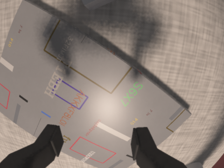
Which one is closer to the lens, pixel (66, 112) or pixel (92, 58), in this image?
Should be pixel (92, 58).
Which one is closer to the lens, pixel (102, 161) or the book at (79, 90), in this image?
Should be the book at (79, 90).
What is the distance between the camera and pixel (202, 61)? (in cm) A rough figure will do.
13 centimeters from the camera.
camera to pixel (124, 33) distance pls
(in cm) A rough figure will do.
It's 12 centimeters away.
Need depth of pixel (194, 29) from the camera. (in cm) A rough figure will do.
12 centimeters, roughly.
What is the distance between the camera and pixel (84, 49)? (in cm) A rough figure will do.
I'd estimate 12 centimeters.
